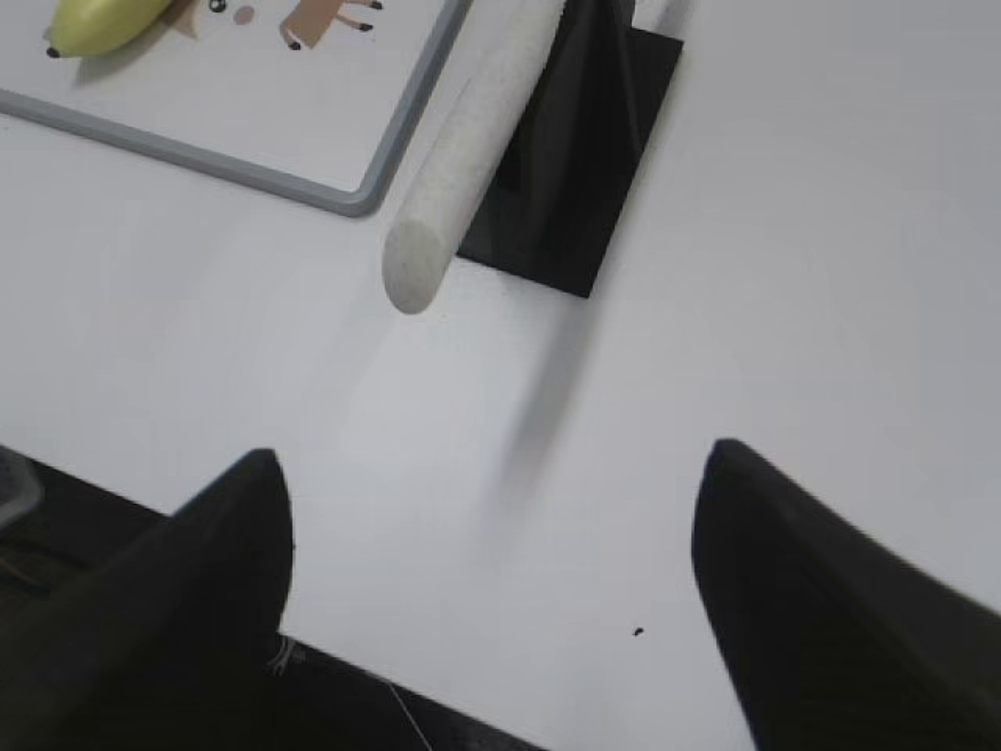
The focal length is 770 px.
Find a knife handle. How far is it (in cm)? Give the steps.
Pixel: (468, 149)
Edge pixels: (439, 135), (498, 164)
Apparent size = √((498 − 439)² + (164 − 135)²) = 66 px
Real size ≈ 1.9 cm
Depth = focal length × real size / apparent size = 770 × 1.9 / 66 = 22.2 cm
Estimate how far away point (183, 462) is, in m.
0.343
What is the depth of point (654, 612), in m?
0.315
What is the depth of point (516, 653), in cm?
31.1
